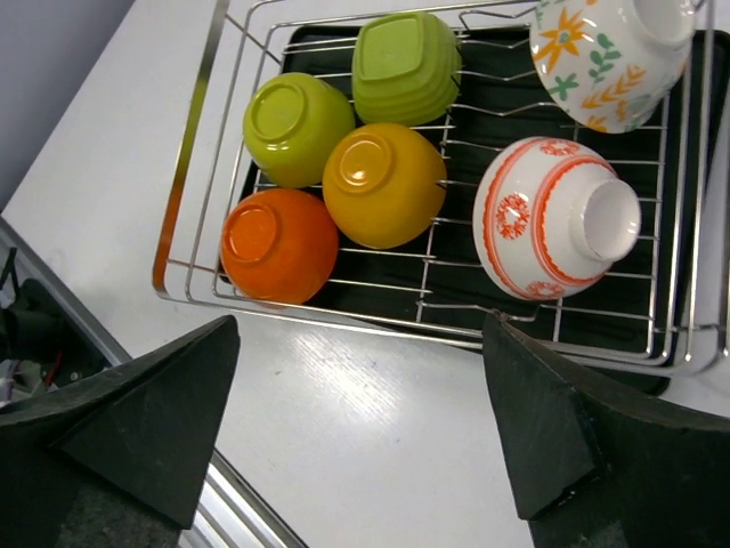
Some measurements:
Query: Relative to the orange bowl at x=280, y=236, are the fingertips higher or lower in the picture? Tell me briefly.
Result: The fingertips are lower in the picture.
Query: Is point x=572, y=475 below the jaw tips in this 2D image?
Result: Yes.
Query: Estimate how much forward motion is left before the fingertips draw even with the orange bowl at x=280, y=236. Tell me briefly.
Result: I'd say 185 mm.
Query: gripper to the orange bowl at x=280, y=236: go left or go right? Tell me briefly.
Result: Looks like left.
